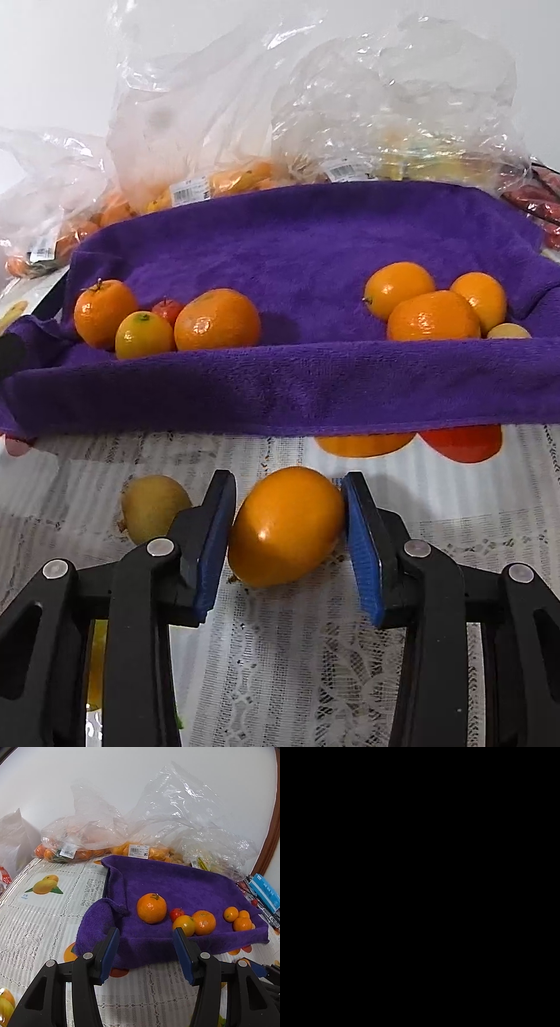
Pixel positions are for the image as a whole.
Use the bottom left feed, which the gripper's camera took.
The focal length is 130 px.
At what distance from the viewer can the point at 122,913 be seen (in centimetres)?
18.3

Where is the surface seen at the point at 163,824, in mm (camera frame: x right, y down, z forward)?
(54, -149, 284)

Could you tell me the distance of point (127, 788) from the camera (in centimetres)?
34.1

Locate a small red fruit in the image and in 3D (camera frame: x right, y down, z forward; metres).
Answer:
[176,913], at (0.056, 0.039, 0.193)

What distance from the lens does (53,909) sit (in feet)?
0.580

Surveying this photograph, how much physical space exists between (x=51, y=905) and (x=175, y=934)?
194 millimetres

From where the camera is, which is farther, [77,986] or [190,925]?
[190,925]

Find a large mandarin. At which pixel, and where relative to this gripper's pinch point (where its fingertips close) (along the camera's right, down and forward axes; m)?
(152,908), offset (0.010, -0.016, 0.046)

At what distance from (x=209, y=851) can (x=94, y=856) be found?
0.305 m

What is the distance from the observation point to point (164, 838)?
13.04 inches

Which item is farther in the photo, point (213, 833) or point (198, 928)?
point (213, 833)

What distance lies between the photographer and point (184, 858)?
13.24 inches

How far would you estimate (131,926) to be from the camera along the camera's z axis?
179mm

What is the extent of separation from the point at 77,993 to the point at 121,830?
260 millimetres

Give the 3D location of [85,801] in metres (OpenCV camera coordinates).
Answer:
(-0.112, -0.175, 0.210)

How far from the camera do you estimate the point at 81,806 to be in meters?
0.217

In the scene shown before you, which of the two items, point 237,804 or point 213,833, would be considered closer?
point 213,833

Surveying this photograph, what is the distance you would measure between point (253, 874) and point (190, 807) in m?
0.649

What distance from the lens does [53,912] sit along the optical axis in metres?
0.172
